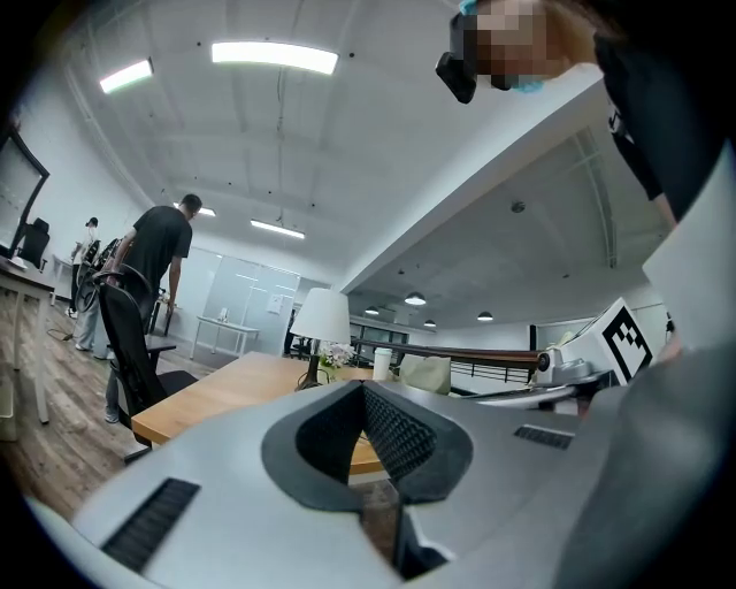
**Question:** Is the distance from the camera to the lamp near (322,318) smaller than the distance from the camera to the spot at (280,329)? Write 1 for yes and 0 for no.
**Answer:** 1

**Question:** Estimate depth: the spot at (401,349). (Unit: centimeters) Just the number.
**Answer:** 131.8

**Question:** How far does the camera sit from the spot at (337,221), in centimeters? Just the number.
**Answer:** 397.0

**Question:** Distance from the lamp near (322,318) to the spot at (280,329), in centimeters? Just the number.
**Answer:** 408.0

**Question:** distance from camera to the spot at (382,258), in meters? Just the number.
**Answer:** 2.488

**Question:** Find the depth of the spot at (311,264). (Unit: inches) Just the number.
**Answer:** 186.8

